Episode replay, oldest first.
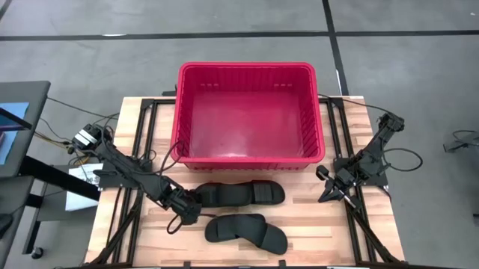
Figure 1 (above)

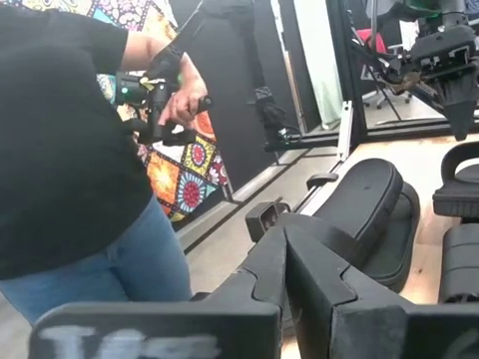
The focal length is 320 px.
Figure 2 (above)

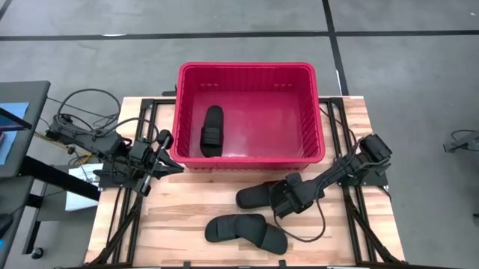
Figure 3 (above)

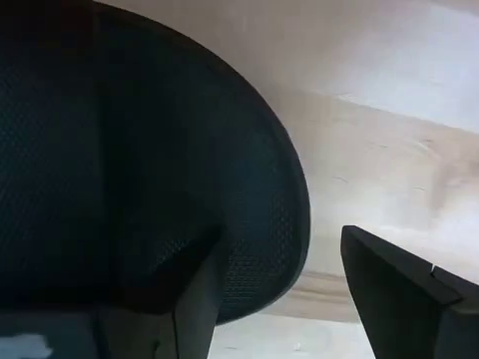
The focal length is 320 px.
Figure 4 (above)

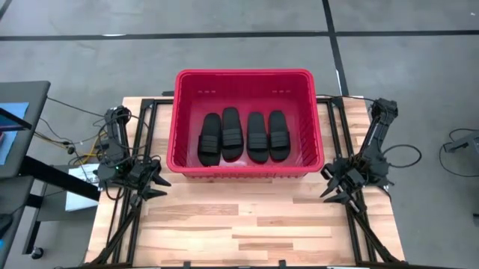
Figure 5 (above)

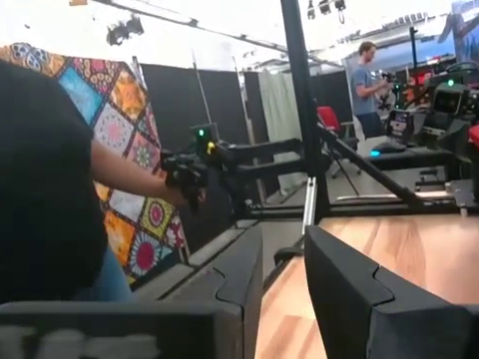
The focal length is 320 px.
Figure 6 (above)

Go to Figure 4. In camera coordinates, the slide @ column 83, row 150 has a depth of 3.4 inches.
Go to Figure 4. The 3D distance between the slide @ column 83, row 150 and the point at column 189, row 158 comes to 1.1 inches.
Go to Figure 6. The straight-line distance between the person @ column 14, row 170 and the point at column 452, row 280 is 31.4 inches.
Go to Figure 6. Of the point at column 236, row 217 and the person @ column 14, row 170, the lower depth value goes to the person @ column 14, row 170.
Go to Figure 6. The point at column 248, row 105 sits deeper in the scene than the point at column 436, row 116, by 132.5 inches.
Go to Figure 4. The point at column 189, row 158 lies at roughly 3.9 inches from the camera.
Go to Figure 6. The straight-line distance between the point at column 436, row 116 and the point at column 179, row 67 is 112.4 inches.
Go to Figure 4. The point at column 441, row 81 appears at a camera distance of 4.7 inches.
